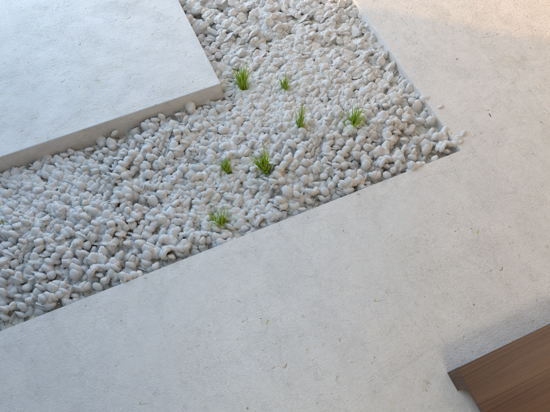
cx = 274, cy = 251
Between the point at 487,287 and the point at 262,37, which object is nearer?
the point at 487,287

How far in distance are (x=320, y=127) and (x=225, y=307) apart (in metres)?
0.89

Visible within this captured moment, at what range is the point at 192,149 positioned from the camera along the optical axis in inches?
80.3

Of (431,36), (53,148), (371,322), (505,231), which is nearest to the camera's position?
(371,322)

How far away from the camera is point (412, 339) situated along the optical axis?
1718 mm

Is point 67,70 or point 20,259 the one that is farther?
point 67,70

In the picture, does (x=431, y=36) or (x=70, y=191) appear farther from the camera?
(x=431, y=36)

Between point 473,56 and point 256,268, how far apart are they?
58.4 inches

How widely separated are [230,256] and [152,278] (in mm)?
309

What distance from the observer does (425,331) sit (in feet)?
5.67

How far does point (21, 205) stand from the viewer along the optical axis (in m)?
1.94

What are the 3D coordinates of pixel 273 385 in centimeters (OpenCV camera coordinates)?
(-1, 47, 165)

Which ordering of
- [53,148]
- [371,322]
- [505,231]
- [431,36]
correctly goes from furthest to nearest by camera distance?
[431,36] > [53,148] > [505,231] > [371,322]

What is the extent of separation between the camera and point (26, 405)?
162 centimetres

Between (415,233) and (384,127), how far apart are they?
53 cm

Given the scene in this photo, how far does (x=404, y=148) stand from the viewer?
79.8 inches

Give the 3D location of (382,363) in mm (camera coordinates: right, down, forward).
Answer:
(382, 402, 1683)

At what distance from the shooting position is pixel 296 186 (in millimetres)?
1942

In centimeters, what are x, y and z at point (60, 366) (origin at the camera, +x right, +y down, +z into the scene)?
(-76, 41, 167)

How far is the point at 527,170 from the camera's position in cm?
200

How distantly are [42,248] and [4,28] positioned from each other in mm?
1168

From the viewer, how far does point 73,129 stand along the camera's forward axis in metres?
2.00

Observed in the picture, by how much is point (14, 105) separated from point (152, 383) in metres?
1.36
